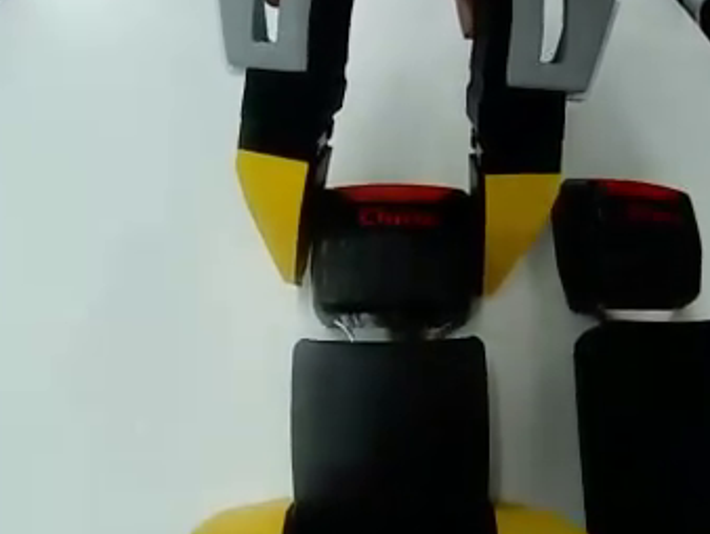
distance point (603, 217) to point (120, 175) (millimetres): 196
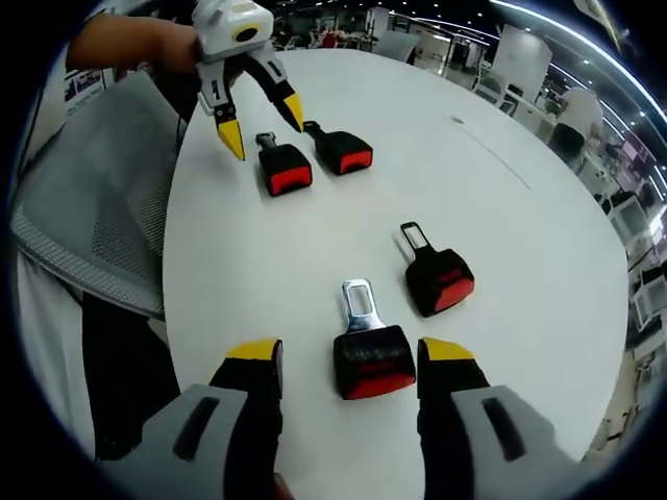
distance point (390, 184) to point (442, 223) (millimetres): 79
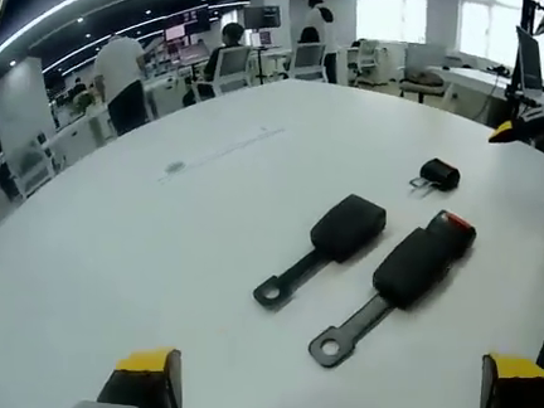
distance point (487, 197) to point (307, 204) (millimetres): 259
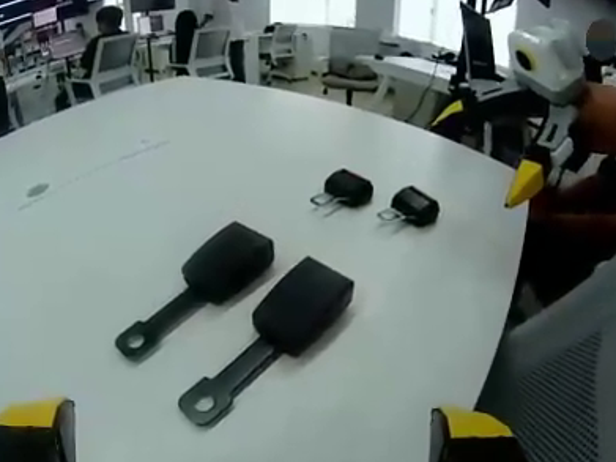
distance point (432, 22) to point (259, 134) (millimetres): 4142
